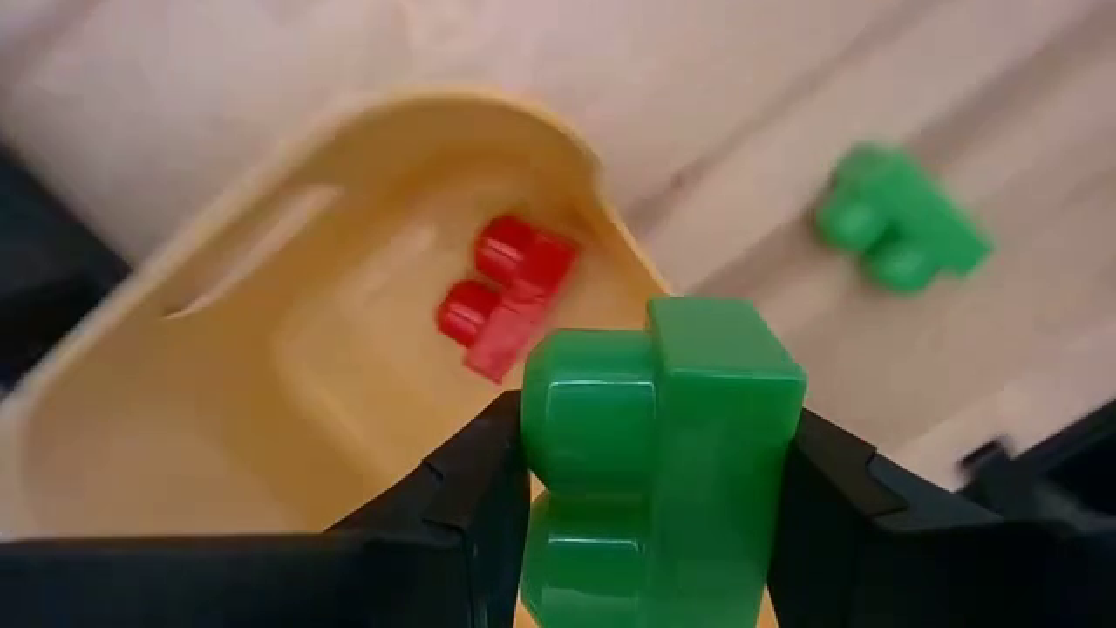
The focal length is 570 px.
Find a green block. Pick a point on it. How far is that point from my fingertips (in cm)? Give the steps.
Where the fingertips would meet: pixel (614, 419), depth ≈ 11.0 cm
Green block: pixel (665, 403), depth ≈ 7.7 cm
Ahead = object depth − fingertip depth = 7.7 − 11.0 = -3.3 cm
Right of the fingertips ≈ 0.4 cm
Down from the fingertips ≈ -0.8 cm
Total distance = √(ahead² + right² + down²) = √((-3.3)² + 0.4² + (-0.8)²) = 3.4 cm
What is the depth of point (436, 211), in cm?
24.5
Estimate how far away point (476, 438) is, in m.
0.080
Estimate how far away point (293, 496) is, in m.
0.242
